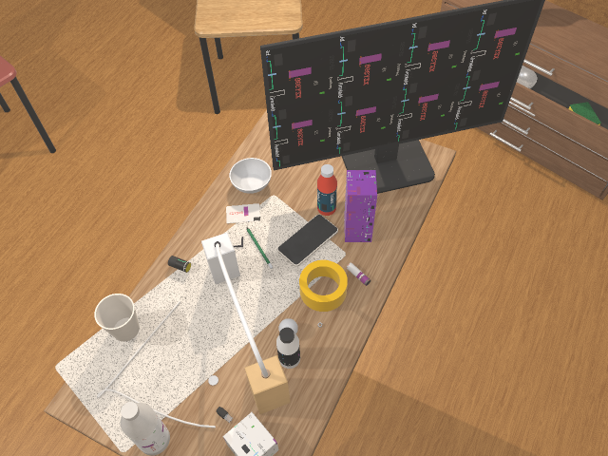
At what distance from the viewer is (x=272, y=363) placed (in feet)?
3.873

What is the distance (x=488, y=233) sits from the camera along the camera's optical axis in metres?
2.390

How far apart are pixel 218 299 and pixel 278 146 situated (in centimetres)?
39.1

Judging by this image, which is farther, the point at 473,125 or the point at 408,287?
the point at 408,287

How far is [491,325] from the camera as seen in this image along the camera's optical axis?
2169 mm

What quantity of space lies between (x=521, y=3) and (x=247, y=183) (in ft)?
2.546

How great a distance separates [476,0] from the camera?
7.754 feet

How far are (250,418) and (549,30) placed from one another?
184.9cm

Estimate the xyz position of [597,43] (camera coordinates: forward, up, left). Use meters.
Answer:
(2.205, 0.677, -1.074)

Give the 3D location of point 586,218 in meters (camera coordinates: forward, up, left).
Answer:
(2.419, 0.040, -1.137)

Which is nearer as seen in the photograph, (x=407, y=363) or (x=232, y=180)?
(x=232, y=180)

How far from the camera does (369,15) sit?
10.406 feet

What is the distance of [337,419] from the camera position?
199.5 cm

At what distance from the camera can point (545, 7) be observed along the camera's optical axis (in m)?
2.330

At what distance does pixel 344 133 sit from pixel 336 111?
82 mm

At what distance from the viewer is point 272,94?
1304 millimetres

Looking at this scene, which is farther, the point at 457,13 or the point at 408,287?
the point at 408,287
